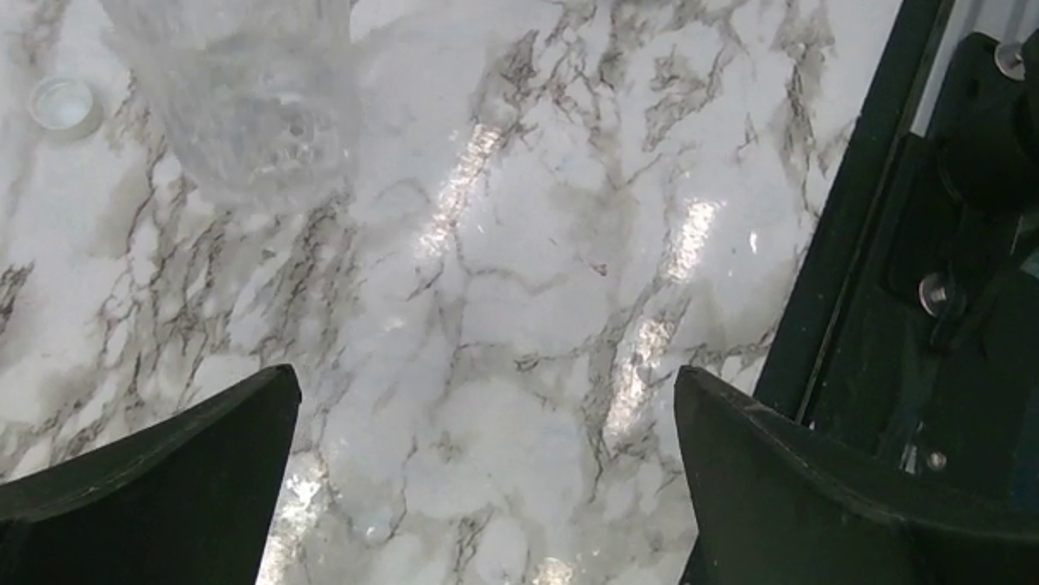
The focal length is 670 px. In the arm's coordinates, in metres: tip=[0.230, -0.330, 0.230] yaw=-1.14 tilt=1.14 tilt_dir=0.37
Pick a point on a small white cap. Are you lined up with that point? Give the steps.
Small white cap: at (64, 105)
Going straight down, the gripper lands at: (450, 436)
Gap right in the image ≈ -0.213 m
Gap up in the image ≈ 0.175 m
Image right, in the arm's axes = (cos(yaw), sin(yaw)) = (cos(-1.14), sin(-1.14)) = (0.418, -0.909)
Image up, in the arm's axes = (-sin(yaw), cos(yaw)) = (0.909, 0.418)
Move = gap right × image right + gap up × image up = -0.213 × (0.418, -0.909) + 0.175 × (0.909, 0.418) = (0.070, 0.267) m
Target = tip + move = (0.230, -0.330) + (0.070, 0.267) = (0.300, -0.063) m
Distance to move = √(0.070² + 0.267²) = 0.276 m
Lined up (within 0.02 m)? 0.276 ≥ 0.02, so no
